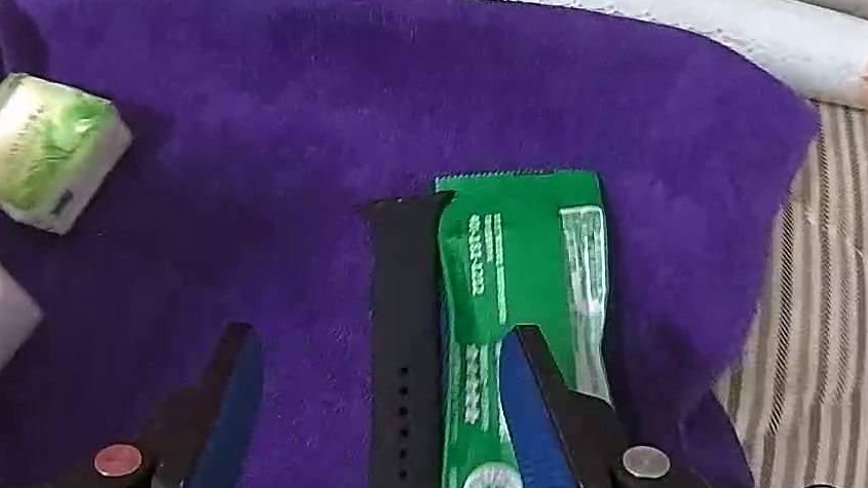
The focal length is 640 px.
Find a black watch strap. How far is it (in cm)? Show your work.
Pixel: (405, 393)
Opposite edges: (370, 403), (443, 404)
Size in pixels = √((443 - 370)² + (404 - 403)²) = 73 px
Real size ≈ 2.2 cm
Depth = focal length · real size / size in pixels = 640 · 2.2 / 73 = 19.3 cm
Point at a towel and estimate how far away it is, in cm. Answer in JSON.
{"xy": [329, 117], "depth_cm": 24.0}
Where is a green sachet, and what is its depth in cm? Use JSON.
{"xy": [530, 261], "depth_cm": 19.1}
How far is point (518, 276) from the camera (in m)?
0.190
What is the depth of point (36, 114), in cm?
24.2
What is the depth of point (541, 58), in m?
0.210
